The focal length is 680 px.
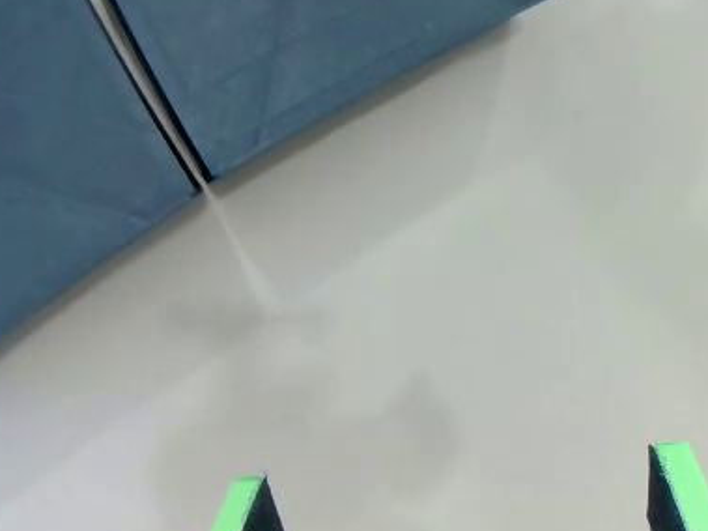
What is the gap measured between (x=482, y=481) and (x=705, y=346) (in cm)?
17.0

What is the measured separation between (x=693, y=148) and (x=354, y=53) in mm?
243

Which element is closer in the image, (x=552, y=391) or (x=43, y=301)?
(x=43, y=301)

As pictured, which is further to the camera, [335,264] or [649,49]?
[649,49]

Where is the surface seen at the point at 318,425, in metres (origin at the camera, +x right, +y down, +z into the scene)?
(-0.021, 0.089, 0.373)

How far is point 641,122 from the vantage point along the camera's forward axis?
0.410 m

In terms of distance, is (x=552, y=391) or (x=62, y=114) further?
(x=552, y=391)

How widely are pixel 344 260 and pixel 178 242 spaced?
0.096 meters

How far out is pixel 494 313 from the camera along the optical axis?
0.388 metres

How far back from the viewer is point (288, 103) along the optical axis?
0.328 m

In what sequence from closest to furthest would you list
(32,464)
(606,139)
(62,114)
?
(62,114), (32,464), (606,139)

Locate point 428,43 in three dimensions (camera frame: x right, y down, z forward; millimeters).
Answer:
(36, -115, 338)

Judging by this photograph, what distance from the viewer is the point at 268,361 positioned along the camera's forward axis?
0.375 meters

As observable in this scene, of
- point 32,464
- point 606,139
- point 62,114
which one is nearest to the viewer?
point 62,114

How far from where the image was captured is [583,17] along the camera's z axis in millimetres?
416

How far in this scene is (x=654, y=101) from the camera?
1.355 feet

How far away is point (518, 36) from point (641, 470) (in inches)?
11.31

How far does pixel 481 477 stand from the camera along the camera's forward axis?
375 mm

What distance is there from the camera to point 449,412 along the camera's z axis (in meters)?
0.379

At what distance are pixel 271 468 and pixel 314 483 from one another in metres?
0.026

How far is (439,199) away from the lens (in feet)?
1.290

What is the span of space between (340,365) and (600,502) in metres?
0.180

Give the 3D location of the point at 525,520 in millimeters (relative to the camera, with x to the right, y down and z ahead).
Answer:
(99, 152, 374)
